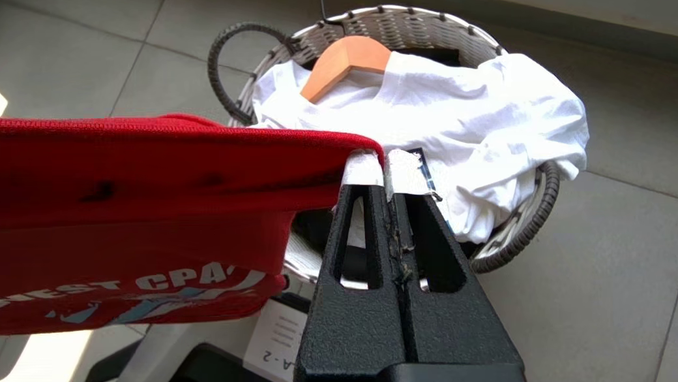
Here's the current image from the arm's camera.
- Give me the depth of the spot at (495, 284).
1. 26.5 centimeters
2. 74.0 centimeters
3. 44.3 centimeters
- 2.
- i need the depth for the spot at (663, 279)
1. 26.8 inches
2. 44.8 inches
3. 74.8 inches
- 1.
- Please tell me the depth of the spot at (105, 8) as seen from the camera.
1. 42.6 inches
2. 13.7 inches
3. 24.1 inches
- 1.
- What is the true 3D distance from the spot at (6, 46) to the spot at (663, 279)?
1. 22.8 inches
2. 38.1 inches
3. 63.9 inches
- 3.
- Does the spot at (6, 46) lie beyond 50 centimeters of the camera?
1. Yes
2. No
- 1.
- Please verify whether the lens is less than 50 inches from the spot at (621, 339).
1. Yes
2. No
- 1.
